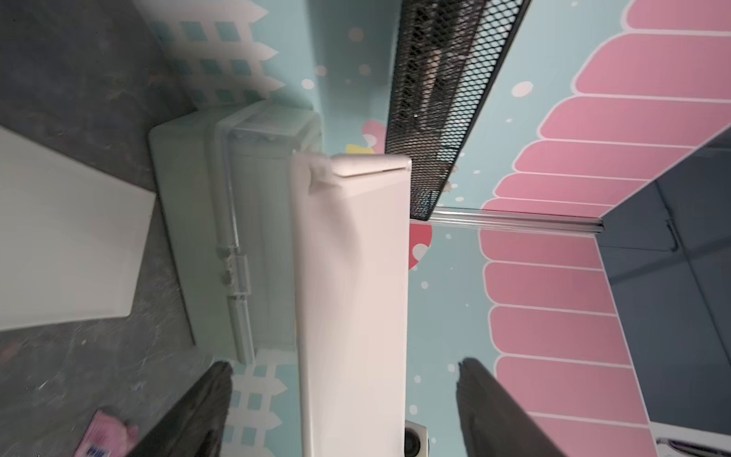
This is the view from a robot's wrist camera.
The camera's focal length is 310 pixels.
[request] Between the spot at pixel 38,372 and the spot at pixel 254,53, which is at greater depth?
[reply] The spot at pixel 254,53.
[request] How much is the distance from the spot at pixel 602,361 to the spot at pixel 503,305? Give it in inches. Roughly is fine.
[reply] 10 inches.
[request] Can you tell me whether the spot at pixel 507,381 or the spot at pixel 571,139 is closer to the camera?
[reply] The spot at pixel 571,139.
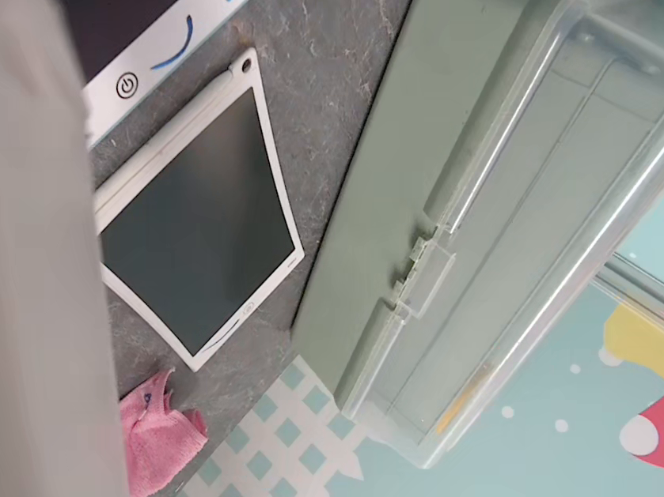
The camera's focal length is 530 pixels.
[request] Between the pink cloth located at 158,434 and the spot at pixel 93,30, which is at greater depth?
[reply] The pink cloth located at 158,434.
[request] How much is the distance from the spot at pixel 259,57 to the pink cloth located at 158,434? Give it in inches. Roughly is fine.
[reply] 12 inches.
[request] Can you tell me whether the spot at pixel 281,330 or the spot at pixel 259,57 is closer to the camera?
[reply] The spot at pixel 259,57.
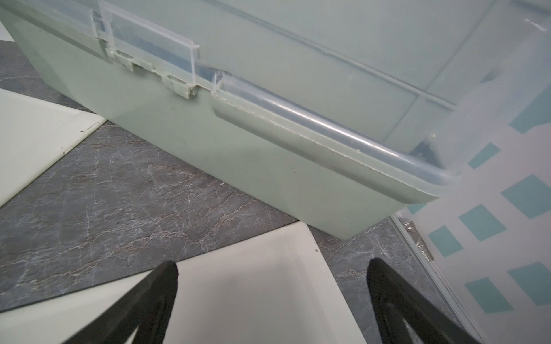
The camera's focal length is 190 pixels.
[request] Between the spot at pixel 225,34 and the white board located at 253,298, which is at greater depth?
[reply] The white board located at 253,298.
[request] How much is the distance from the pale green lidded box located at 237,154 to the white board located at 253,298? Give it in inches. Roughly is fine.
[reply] 4 inches.
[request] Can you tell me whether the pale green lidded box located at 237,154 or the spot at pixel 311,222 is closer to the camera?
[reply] The pale green lidded box located at 237,154.
